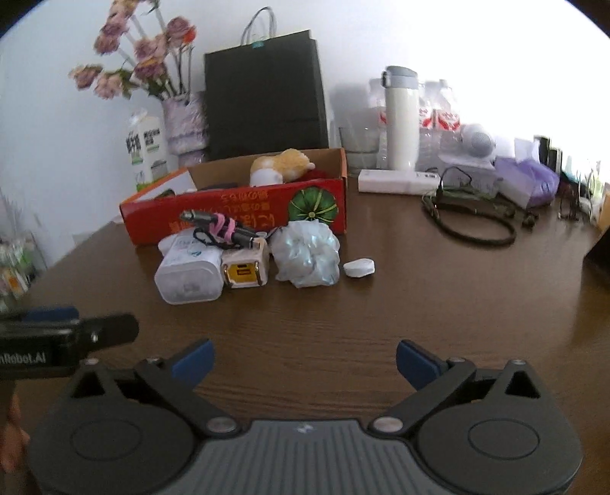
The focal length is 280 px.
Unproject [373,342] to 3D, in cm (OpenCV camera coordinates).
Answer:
(4.8, 5.0, 19.8)

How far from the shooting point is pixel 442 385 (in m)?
0.071

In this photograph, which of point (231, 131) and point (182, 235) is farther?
point (231, 131)

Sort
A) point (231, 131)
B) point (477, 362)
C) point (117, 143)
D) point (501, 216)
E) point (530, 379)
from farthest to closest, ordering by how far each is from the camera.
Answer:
point (117, 143) > point (231, 131) > point (501, 216) > point (477, 362) > point (530, 379)

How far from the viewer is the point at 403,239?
32.1 cm

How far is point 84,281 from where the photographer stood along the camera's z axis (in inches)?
12.56

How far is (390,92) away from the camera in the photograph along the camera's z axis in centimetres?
41.9

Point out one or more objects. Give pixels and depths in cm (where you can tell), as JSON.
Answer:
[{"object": "white flask", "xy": [400, 118], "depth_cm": 44.1}, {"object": "red cardboard box", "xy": [247, 213], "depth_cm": 33.4}, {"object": "power strip", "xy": [396, 181], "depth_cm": 44.2}, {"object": "looped dark cord", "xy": [472, 220]}, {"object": "clear plastic container", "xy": [188, 275]}, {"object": "purple tissue pack", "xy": [529, 182], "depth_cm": 36.3}]

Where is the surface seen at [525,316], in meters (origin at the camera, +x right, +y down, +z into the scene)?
(0.193, 0.038, 0.195)

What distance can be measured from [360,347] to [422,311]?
65 mm

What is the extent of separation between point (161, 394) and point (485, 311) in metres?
0.241

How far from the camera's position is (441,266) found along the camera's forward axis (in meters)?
0.269

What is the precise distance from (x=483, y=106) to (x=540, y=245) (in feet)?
1.373

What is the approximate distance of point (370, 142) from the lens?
52.8 centimetres

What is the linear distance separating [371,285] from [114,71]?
0.725 meters

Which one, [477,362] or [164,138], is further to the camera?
[164,138]

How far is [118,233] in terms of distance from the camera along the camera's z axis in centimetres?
45.7

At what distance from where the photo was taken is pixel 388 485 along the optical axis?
3.7cm
